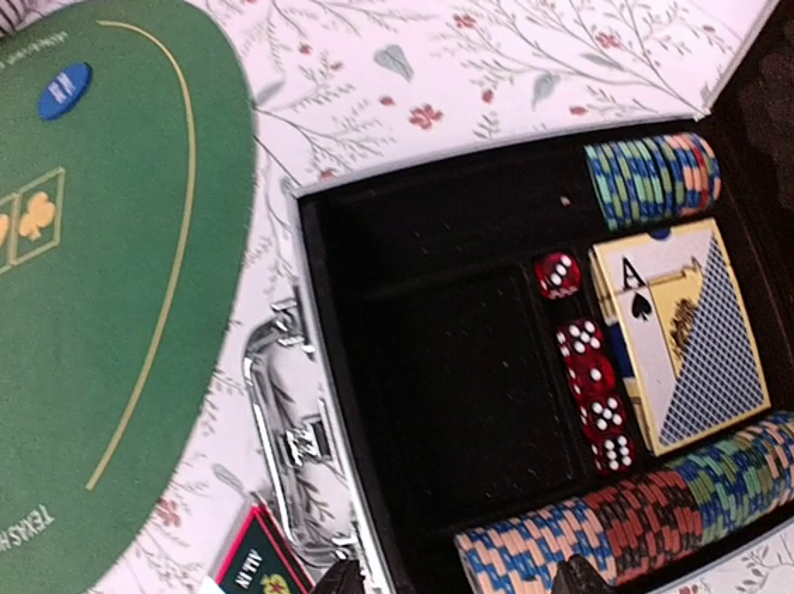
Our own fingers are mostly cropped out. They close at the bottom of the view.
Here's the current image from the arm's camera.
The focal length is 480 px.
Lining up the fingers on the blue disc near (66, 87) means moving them 27.2 centimeters left and 14.7 centimeters up.
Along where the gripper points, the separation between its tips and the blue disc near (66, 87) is 22.1 centimeters.
